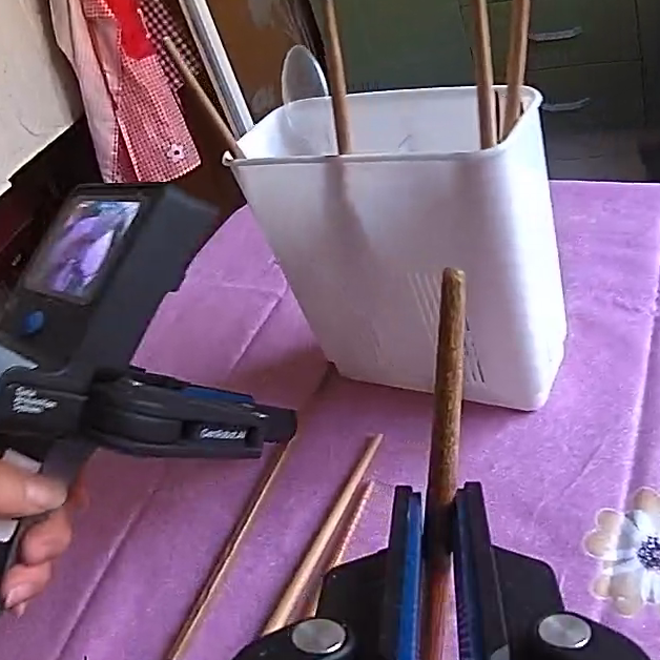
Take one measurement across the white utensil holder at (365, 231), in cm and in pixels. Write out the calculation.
Real span ≈ 16.2 cm
Edge pixels: (380, 92), (414, 389)
Apparent span = √((414 − 380)² + (389 − 92)²) = 299 px
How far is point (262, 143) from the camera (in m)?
0.31
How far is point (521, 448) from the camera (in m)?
0.33
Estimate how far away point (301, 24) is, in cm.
161.0
